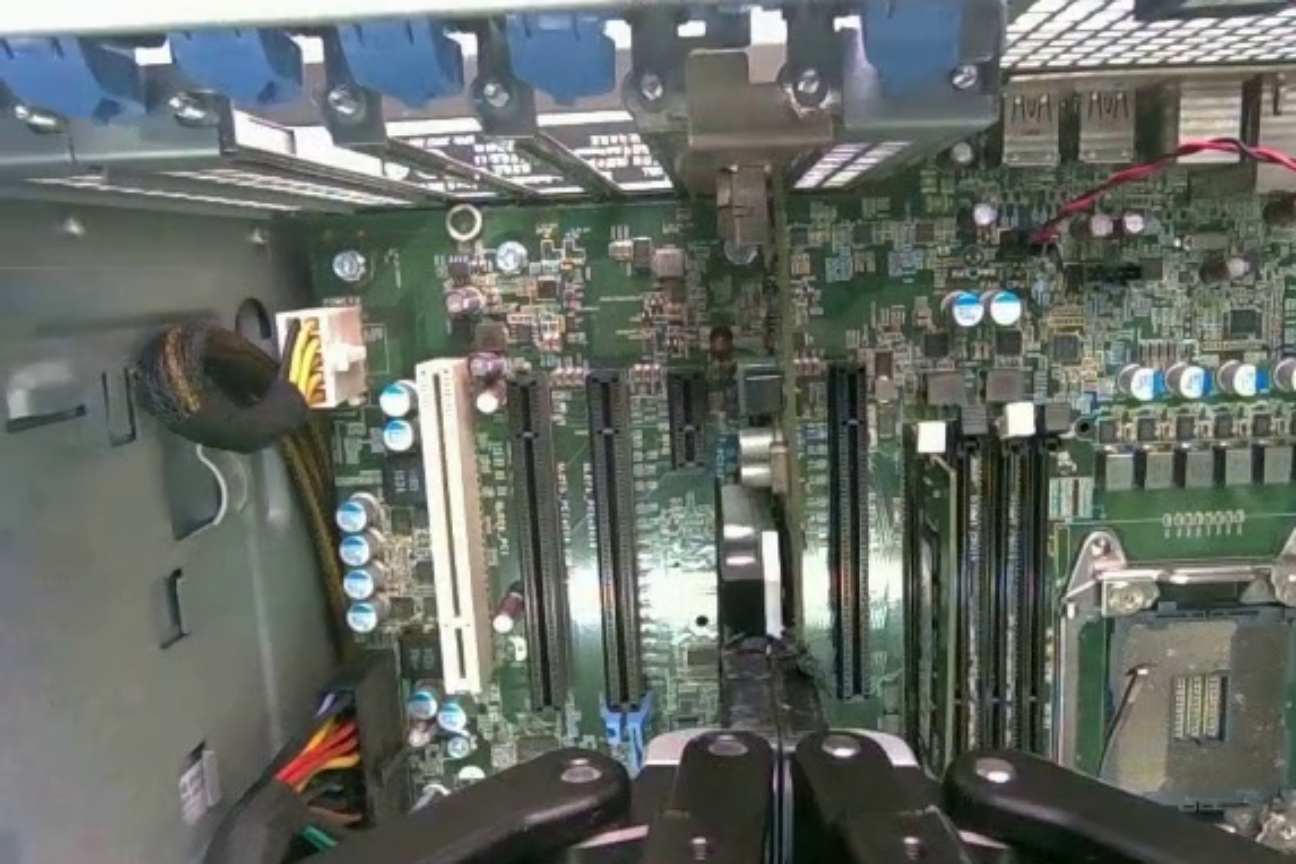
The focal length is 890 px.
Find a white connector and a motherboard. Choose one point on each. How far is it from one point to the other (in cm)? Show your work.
White connector: at (340, 322), depth: about 21.4 cm
Motherboard: at (1032, 489), depth: about 23.0 cm
Gap in the image plane: about 17.8 cm
Depth gap = 23.0 - 21.4 = 1.6 cm
Total distance = sqrt(gap in the image plane^2 + depth gap^2) = sqrt(17.8^2 + 1.6^2) = 17.9 cm
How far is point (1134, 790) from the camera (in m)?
0.24
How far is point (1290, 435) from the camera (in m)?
0.23
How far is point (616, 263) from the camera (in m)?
0.23
